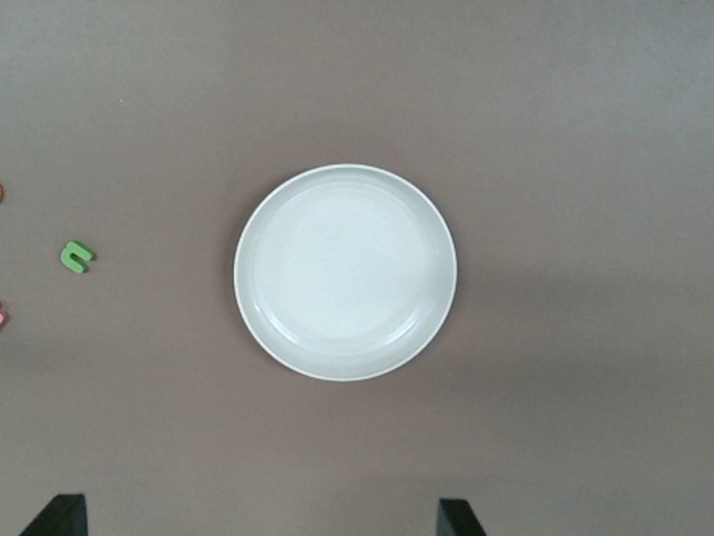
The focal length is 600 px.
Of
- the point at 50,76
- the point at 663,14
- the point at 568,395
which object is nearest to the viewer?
the point at 50,76

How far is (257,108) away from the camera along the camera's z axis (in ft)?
1.69

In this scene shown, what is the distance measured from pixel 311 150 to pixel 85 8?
22.0cm

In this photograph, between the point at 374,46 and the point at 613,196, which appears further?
the point at 613,196

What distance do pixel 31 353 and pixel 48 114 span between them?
0.735 feet

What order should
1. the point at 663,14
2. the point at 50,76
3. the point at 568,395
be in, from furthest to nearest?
the point at 568,395
the point at 663,14
the point at 50,76

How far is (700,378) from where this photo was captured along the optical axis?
0.61 m

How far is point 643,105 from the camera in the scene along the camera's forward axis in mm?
547

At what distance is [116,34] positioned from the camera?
489 mm

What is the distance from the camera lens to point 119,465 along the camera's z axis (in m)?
0.58

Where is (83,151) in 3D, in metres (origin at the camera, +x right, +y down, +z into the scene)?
(-0.239, -0.102, 0.507)

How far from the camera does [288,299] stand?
0.55 m

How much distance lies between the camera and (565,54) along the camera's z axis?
530 mm

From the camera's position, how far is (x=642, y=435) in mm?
620

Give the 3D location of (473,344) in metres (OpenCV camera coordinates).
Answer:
(0.111, 0.074, 0.582)

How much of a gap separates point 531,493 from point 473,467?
71 mm

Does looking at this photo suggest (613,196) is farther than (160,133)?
Yes

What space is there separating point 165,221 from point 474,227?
0.28 m

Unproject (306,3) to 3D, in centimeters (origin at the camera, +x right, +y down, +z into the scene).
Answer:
(-4.2, -21.8, 50.0)

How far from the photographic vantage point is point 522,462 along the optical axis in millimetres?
616

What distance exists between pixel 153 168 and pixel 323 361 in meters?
0.23

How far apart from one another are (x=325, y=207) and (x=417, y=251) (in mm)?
93

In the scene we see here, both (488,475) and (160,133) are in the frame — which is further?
(488,475)
